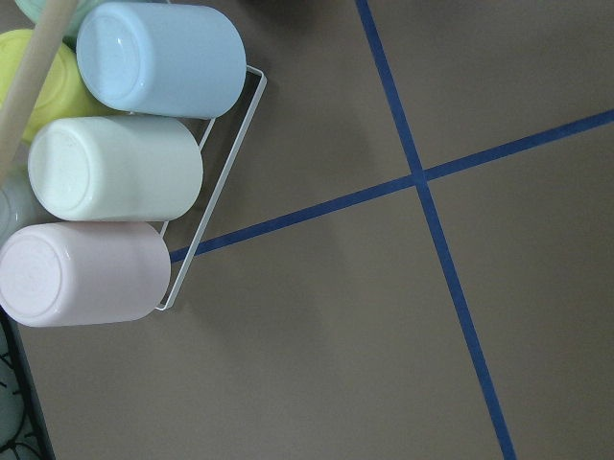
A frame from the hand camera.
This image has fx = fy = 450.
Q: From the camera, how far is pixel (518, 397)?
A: 36.6 cm
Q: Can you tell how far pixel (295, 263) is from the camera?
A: 39.2 cm
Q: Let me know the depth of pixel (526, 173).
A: 36.8 cm
